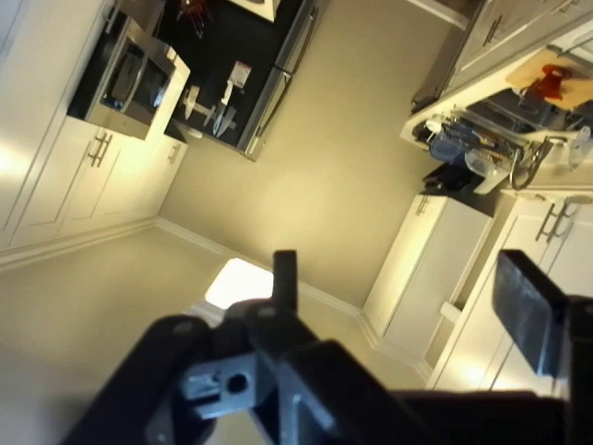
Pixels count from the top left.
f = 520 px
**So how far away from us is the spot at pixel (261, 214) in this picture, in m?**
~3.996 m

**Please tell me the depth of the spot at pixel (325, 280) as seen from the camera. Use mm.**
~4028 mm

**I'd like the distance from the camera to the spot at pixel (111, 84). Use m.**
~1.934 m

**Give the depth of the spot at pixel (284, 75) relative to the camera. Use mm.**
~3294 mm

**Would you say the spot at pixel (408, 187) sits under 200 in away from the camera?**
Yes

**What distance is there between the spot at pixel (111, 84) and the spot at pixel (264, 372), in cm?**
~203.3 cm

